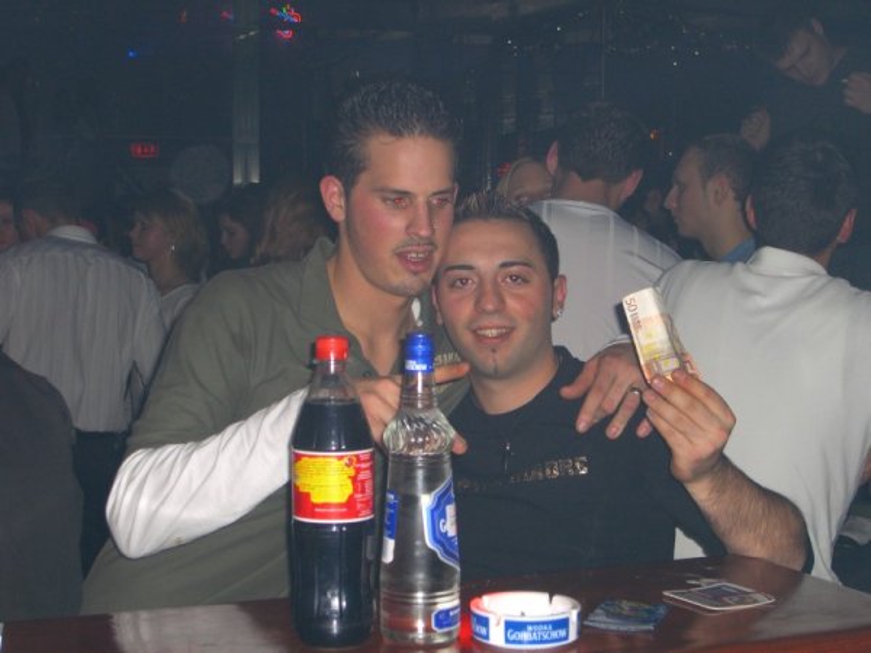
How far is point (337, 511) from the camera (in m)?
1.62
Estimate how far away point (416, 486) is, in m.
1.64
